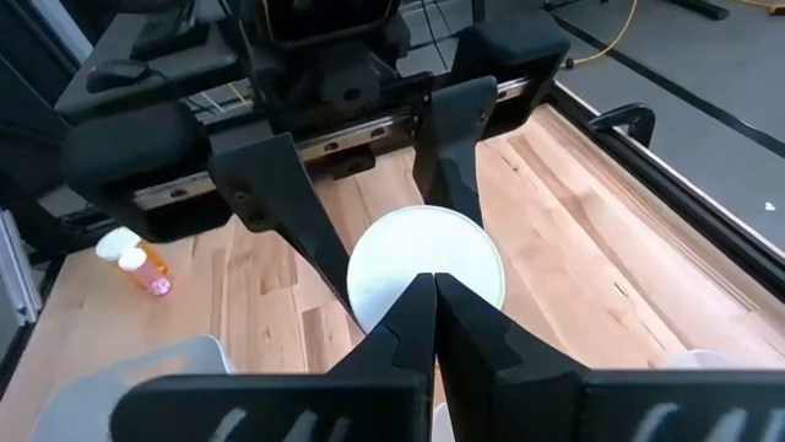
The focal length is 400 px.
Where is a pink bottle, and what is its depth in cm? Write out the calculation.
Location: (135, 263)
Opposite edges: (125, 252), (166, 293)
Apparent size = √((166 - 125)² + (293 - 252)²) = 58 px
Actual size ≈ 6.6 cm
Distance from the camera = focal length × actual size / apparent size = 400 × 6.6 / 58 = 45.5 cm
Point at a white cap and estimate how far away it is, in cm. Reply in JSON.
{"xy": [120, 240], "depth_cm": 43.9}
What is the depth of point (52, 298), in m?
0.488
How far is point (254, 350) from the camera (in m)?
0.389
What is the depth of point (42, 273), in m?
0.517
